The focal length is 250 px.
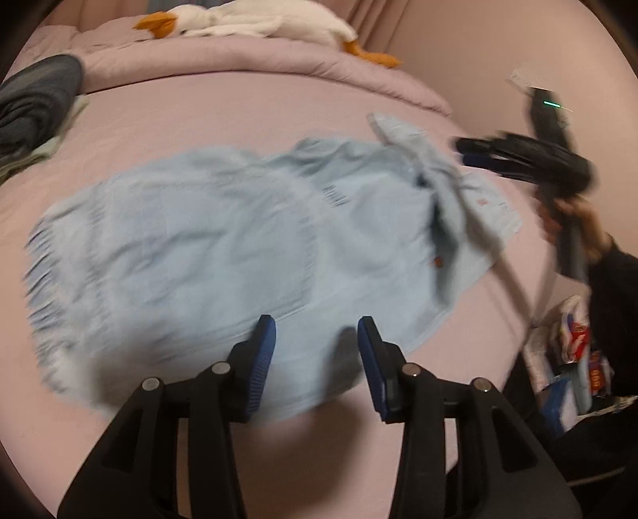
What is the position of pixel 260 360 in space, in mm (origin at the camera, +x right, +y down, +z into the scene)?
(-23, 38, 86)

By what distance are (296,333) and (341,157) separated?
167 mm

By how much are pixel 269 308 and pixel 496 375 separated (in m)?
0.204

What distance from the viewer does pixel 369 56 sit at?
2.114 feet

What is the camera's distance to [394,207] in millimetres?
215

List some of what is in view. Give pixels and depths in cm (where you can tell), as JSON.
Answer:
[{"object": "rolled pink duvet", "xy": [239, 60], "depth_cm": 34.2}, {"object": "pink bed sheet", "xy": [239, 111], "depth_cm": 26.3}, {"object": "white plush goose", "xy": [259, 20]}]

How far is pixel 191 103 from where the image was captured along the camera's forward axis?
0.249 meters

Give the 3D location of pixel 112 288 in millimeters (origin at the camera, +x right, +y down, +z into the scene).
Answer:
(-114, 16, 97)

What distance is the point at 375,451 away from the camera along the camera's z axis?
3.97 inches

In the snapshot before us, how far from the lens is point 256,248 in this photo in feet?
0.475

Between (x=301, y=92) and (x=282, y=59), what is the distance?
0.129m

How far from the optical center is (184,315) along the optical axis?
110mm

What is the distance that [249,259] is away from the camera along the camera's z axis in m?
0.141

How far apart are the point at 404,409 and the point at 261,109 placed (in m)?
0.353

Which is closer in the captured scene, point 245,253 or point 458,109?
point 245,253

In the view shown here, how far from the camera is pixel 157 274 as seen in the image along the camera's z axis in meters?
0.114

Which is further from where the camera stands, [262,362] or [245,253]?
[245,253]
